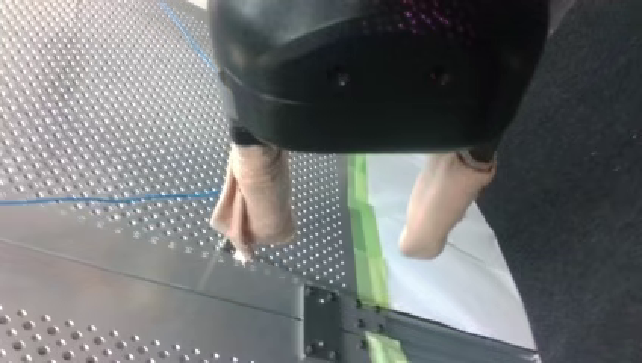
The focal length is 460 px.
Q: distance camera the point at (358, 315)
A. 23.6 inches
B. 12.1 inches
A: A
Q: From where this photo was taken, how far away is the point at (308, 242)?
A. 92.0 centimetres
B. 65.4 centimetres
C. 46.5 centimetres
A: B
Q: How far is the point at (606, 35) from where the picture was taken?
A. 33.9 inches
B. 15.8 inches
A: A
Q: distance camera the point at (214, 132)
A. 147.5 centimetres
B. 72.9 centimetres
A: B
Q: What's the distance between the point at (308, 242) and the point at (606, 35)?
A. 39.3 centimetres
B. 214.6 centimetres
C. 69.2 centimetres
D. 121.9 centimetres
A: C
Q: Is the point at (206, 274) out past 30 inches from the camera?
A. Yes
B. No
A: B
